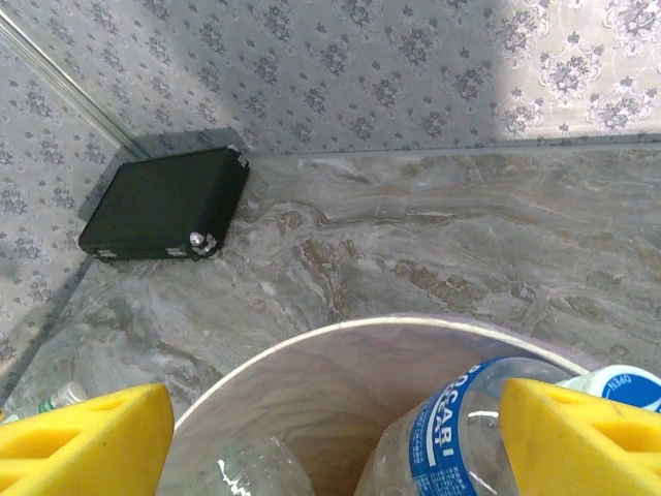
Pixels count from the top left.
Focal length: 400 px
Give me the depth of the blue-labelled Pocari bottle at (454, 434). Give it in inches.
5.2 in

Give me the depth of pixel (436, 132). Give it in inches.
24.3 in

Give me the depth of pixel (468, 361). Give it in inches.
7.3 in

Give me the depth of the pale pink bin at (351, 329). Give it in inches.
7.3 in

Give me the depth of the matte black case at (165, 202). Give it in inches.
27.5 in

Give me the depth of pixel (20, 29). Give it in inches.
27.0 in

